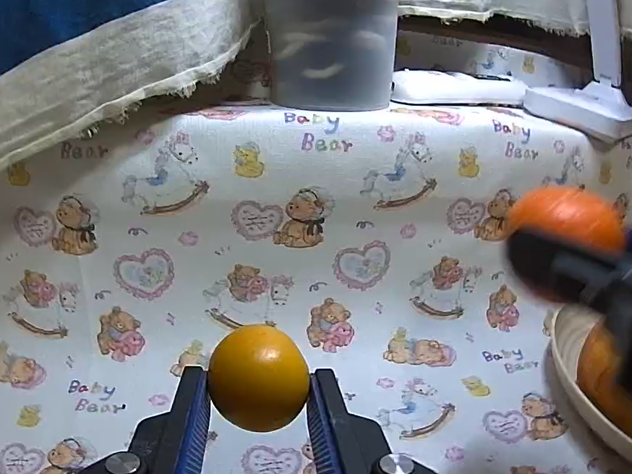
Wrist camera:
measured depth of the small yellow-orange round fruit at column 257, row 371: 110 mm.
gripper opening for the small yellow-orange round fruit at column 257, row 371: 27 mm.
